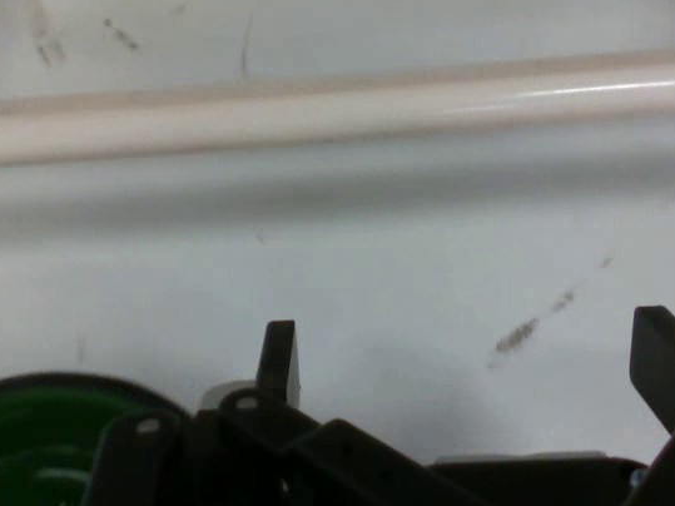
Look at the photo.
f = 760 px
Input: Distance of the green bowl from the lens, in inches? No need to be exact. Tell me briefly.
Output: The camera is 10 in from the green bowl.
Input: is pixel x=659, y=257 nearer to camera compared to pixel x=102, y=31
Output: yes
Input: What's the length of the vector from pixel x=570, y=160 to pixel x=193, y=269, in inches? No need to be exact. Tell me briefly.
Output: Close to 7 in.
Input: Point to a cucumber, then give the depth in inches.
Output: I can't answer that: there isn't a cucumber in the photo.
